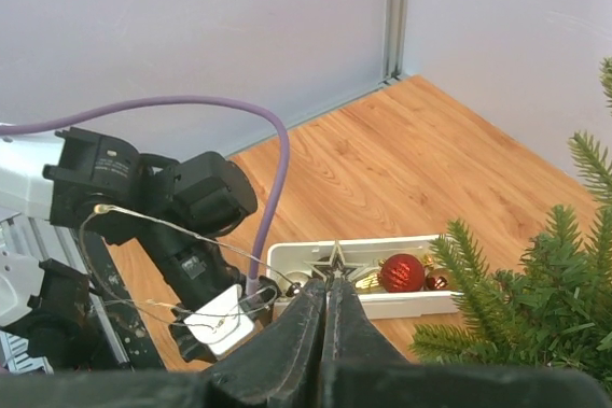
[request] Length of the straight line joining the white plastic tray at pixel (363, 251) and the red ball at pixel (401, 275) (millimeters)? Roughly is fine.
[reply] 76
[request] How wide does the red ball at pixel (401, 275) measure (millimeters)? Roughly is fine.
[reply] 58
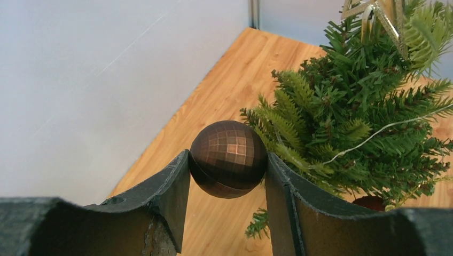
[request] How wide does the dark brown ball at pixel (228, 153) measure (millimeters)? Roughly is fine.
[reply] 44
